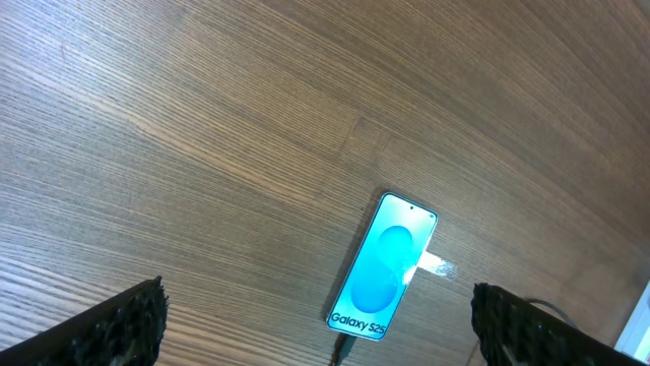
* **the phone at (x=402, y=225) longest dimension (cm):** 15
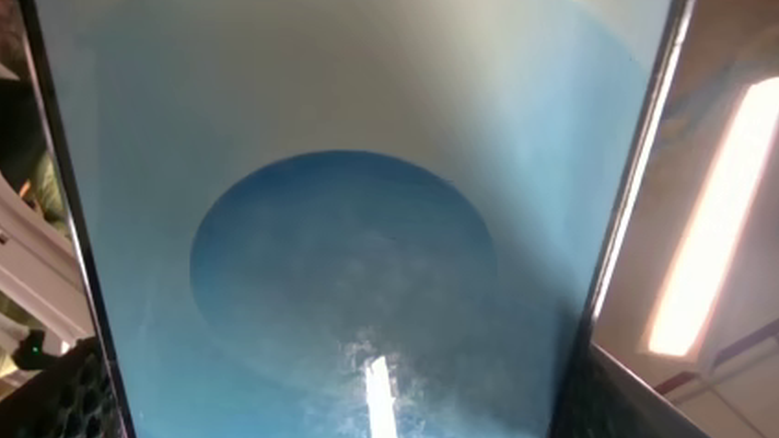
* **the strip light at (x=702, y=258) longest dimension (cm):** 95
